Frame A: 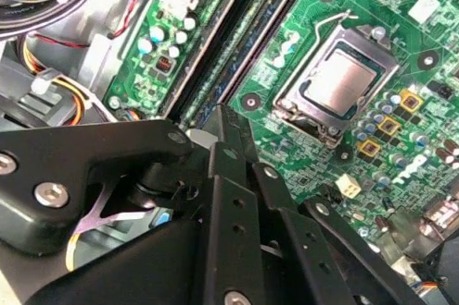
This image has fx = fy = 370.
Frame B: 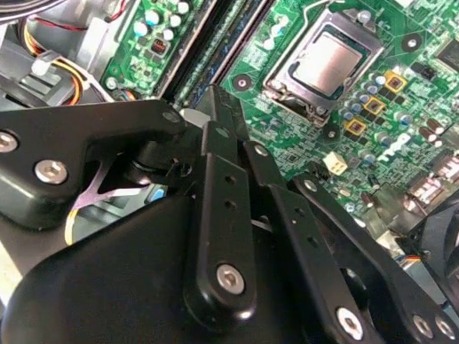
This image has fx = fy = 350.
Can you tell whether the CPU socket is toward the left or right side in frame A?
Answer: Right
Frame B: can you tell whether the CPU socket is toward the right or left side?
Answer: Right
